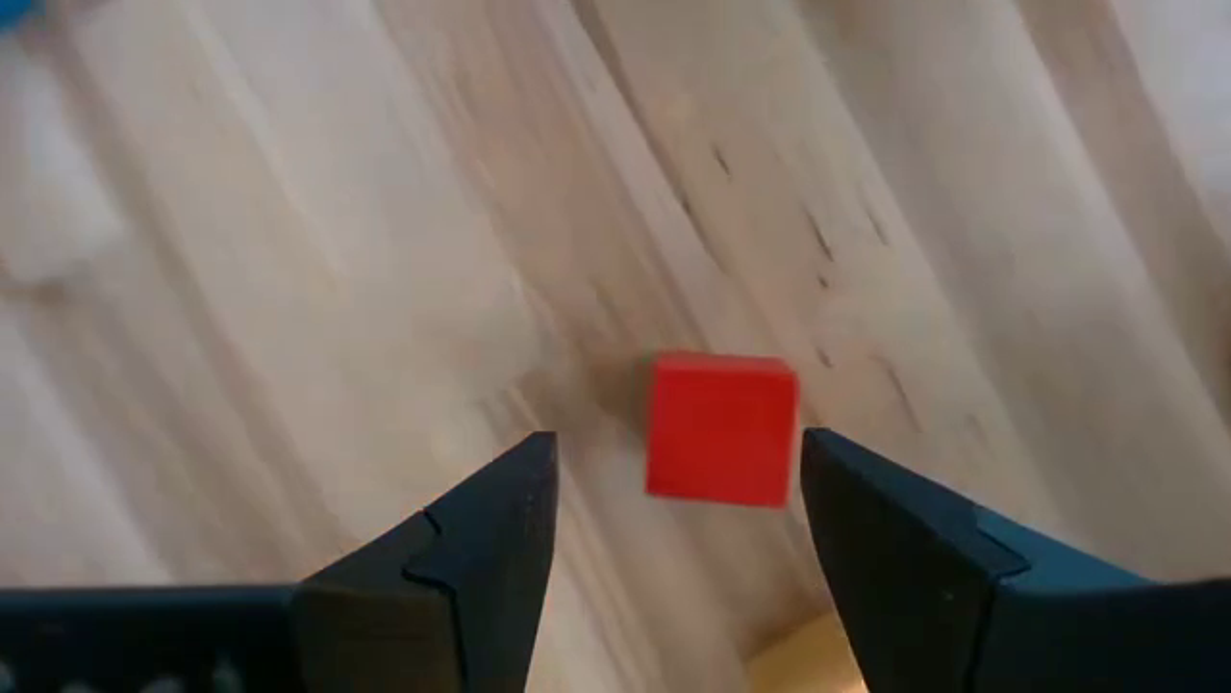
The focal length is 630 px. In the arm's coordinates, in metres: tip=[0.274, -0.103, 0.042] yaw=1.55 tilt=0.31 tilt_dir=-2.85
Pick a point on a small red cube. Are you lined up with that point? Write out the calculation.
Small red cube: pixel (722, 428)
Spot straight below the gripper: (685, 429)
Error right in the picture: about 0.008 m
Error up in the picture: about 0.000 m
Picture right, in the arm's axes = (cos(yaw), sin(yaw)) = (cos(1.55), sin(1.55)) = (0.021, 1.000)
Picture up, in the arm's axes = (-sin(yaw), cos(yaw)) = (-1.000, 0.021)
Move = error right * picture right + error up * picture up = 0.008 * (0.021, 1.000) + 0.000 * (-1.000, 0.021) = (0.000, 0.008) m
New position = tip + move = (0.274, -0.103) + (0.000, 0.008) = (0.274, -0.095) m
Distance to move = sqrt(0.000^2 + 0.008^2) = 0.008 m
Lined up (within 0.02 m)? 0.008 < 0.02, so yes
